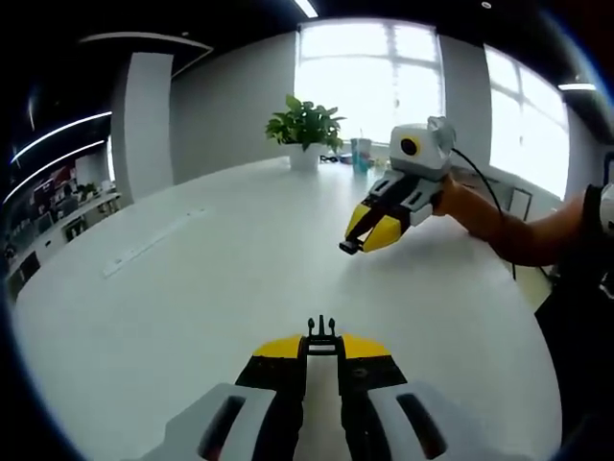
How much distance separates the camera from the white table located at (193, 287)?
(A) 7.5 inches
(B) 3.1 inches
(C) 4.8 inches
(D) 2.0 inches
A
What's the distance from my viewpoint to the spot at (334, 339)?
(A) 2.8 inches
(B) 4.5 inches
B
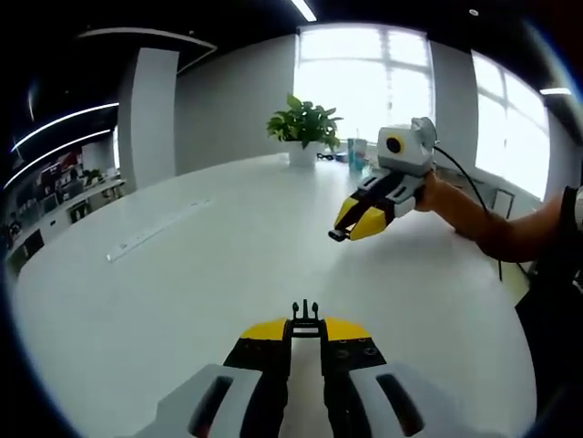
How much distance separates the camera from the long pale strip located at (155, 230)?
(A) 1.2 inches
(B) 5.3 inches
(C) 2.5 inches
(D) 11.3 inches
D
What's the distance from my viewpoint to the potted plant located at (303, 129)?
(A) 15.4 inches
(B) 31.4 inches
B
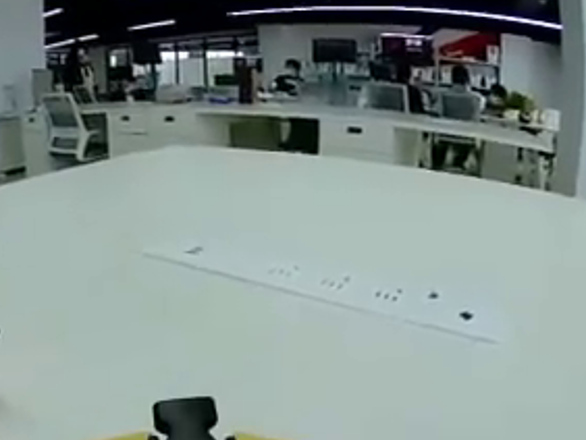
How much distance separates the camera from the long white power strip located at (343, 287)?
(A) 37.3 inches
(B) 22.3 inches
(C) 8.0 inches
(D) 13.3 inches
D
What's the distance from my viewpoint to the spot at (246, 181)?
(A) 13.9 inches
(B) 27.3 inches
B
